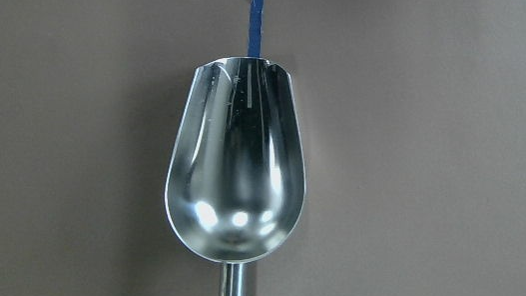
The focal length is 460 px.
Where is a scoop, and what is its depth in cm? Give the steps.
Position in the image: (236, 183)
Opposite edges: (167, 182), (300, 213)
Apparent span = √((300 − 167)² + (213 − 182)²) = 137 px
Physical span ≈ 9.7 cm
Distance = focal length × physical span ÷ apparent span = 460 × 9.7 ÷ 137 = 32.6 cm
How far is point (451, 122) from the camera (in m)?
0.362
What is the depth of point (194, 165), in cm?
33.3
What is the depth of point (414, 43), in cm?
36.3
